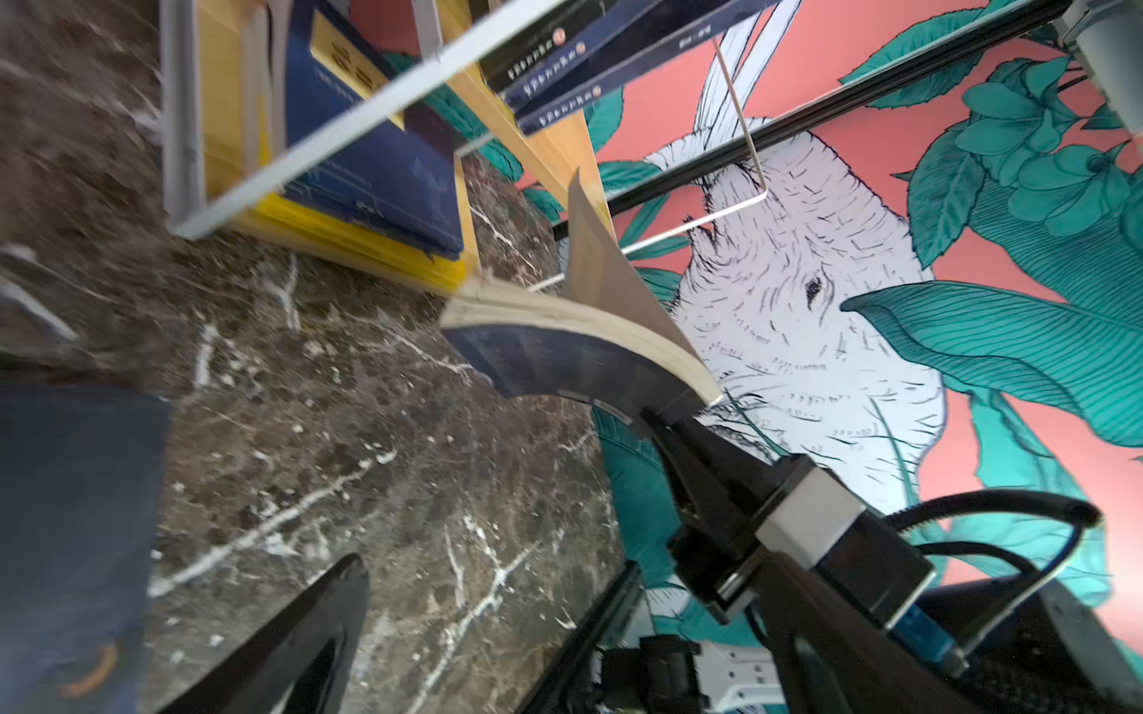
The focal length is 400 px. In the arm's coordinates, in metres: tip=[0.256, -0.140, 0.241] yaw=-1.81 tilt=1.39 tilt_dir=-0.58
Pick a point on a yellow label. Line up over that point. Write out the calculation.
Yellow label: at (331, 48)
Where the gripper would land: (106, 648)
Gap right in the image ≈ -0.093 m, after correcting for the viewing angle (in raw pixels, the point is right of the landing spot)
Gap up in the image ≈ 0.321 m
Image right, in the arm's axes = (cos(yaw), sin(yaw)) = (cos(-1.81), sin(-1.81)) = (-0.237, -0.972)
Image up, in the arm's axes = (-sin(yaw), cos(yaw)) = (0.972, -0.237)
Move = gap right × image right + gap up × image up = -0.093 × (-0.237, -0.972) + 0.321 × (0.972, -0.237) = (0.334, 0.014) m
Target = tip + move = (0.256, -0.140) + (0.334, 0.014) = (0.590, -0.126) m
Length of the move = √(0.334² + 0.014²) = 0.334 m
Lined up before the move (within 0.02 m)? 0.334 ≥ 0.02, so no
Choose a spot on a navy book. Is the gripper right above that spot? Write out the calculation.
Navy book: at (680, 23)
Where the gripper would land: (106, 648)
Gap right in the image ≈ -0.017 m, after correcting for the viewing angle (in raw pixels, the point is right of the landing spot)
Gap up in the image ≈ 0.217 m
Image right, in the arm's axes = (cos(yaw), sin(yaw)) = (cos(-1.81), sin(-1.81)) = (-0.237, -0.972)
Image up, in the arm's axes = (-sin(yaw), cos(yaw)) = (0.972, -0.237)
Move = gap right × image right + gap up × image up = -0.017 × (-0.237, -0.972) + 0.217 × (0.972, -0.237) = (0.215, -0.035) m
Target = tip + move = (0.256, -0.140) + (0.215, -0.035) = (0.471, -0.175) m
Length of the move = √(0.215² + (-0.035)²) = 0.218 m
Lined up (within 0.02 m)? 0.218 ≥ 0.02, so no
